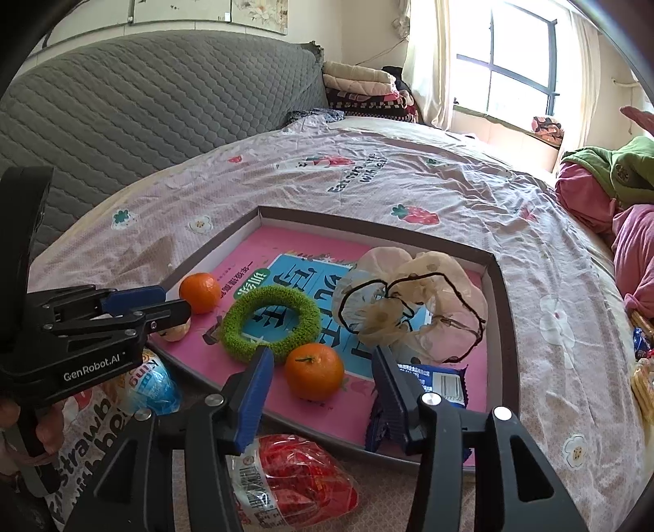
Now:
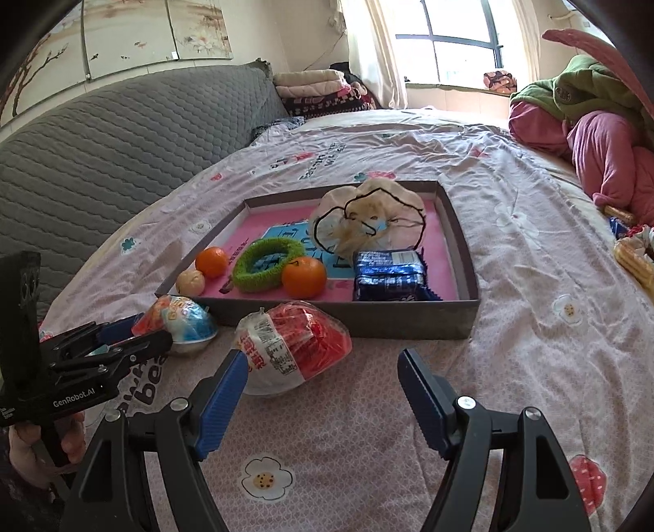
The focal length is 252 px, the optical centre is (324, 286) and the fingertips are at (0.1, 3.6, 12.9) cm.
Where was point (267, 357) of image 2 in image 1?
[255, 519]
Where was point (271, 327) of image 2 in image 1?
[264, 487]
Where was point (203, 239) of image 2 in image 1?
[200, 249]
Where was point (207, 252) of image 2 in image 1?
[195, 280]
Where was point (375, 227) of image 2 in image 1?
[416, 310]
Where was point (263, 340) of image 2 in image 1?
[252, 503]
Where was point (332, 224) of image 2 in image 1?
[364, 297]
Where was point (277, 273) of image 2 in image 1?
[279, 354]
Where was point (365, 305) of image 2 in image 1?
[385, 459]
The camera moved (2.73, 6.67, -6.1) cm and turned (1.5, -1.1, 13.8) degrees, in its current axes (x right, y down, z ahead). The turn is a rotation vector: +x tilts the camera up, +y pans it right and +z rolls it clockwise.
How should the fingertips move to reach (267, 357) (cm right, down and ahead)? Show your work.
Same point in image 1: (255, 519)
Lens distortion: too large to triangulate
Depth by eye ≈ 12.8 cm
Right of the camera ≈ -3.0 cm
Down from the camera ≈ 3.8 cm
Offset = (right, down, depth) - fingertips = (-3.0, 3.8, 12.8) - (0.1, 3.6, 12.9) = (-3.1, 0.2, -0.1) cm
Between the fingers? maybe
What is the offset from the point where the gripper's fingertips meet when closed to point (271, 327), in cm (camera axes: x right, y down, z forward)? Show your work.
Same point in image 1: (264, 487)
Lens distortion: too large to triangulate
Depth by eye ≈ 13.7 cm
Right of the camera = (x - centre x) · depth / focal length = (271 - 324) · 13.7 / 252 = -2.9 cm
Down from the camera = (y - centre y) · depth / focal length = (327 - 286) · 13.7 / 252 = 2.2 cm
Offset = (right, down, depth) - fingertips = (-2.9, 2.2, 13.7) - (0.1, 3.6, 12.9) = (-3.0, -1.4, 0.8) cm
Between the fingers? maybe
